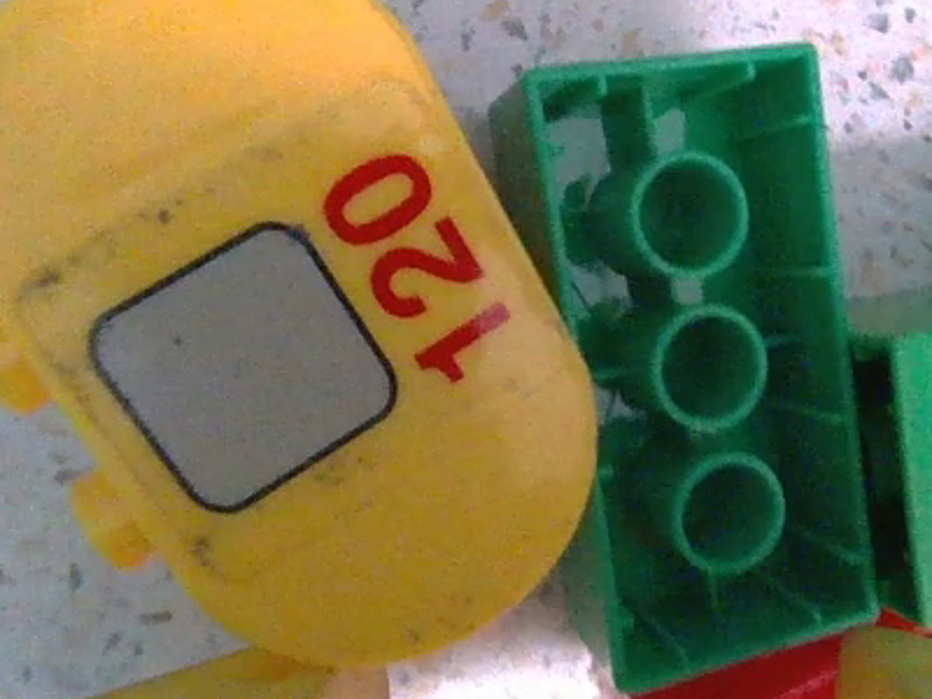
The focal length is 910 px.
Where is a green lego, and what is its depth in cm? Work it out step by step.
Location: (660, 180)
Opposite edges: (650, 58), (720, 664)
Size in the image = √((720 − 650)² + (664 − 58)²) = 610 px
Actual size ≈ 6.3 cm
Distance = focal length × actual size / size in the image = 910 × 6.3 / 610 = 9.4 cm
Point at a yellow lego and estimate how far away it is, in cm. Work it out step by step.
Location: (236, 238)
Opposite edges: (61, 405), (485, 181)
Size in the image = √((485 − 61)² + (405 − 181)²) = 480 px
Actual size ≈ 3.6 cm
Distance = focal length × actual size / size in the image = 910 × 3.6 / 480 = 6.8 cm
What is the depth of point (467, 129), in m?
0.11
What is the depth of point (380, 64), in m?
0.07
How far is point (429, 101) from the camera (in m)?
0.07
